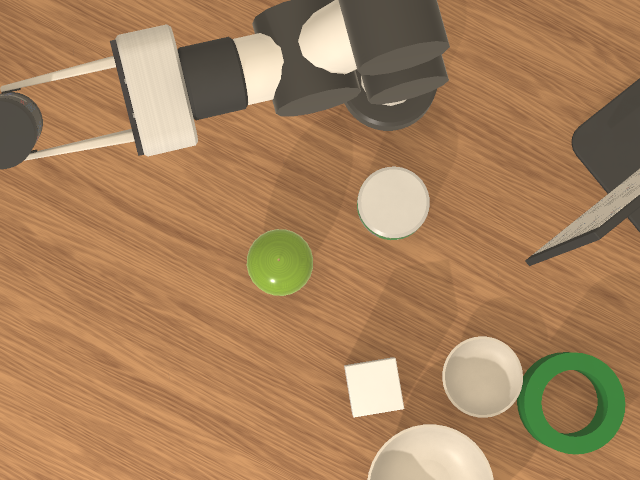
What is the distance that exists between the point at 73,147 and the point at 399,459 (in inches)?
20.76

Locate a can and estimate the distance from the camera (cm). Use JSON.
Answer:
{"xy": [393, 203], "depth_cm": 129.1}

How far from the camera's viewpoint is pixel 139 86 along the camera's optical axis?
3.510 feet

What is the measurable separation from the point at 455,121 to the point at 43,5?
0.525 metres

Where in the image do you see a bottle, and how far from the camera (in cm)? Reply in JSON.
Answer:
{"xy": [18, 128], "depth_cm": 96.5}

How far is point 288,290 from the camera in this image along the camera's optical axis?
1265 mm

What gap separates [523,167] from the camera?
1.331 m

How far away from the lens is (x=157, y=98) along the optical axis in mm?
1075

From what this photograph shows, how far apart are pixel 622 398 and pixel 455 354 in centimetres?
19.6

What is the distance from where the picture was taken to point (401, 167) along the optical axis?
1.299 m

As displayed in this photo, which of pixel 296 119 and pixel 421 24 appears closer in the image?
pixel 421 24

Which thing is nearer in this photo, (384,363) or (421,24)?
(421,24)

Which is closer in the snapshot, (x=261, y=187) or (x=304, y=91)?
(x=304, y=91)

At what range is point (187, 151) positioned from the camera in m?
1.333

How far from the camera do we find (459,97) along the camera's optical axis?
133.9 centimetres

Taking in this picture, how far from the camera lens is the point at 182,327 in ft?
4.307

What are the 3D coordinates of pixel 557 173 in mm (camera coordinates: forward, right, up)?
(1330, 287, 80)

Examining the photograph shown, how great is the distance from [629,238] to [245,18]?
0.537m

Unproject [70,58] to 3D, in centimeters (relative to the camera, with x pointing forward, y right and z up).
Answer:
(134.4, -30.5, 22.2)
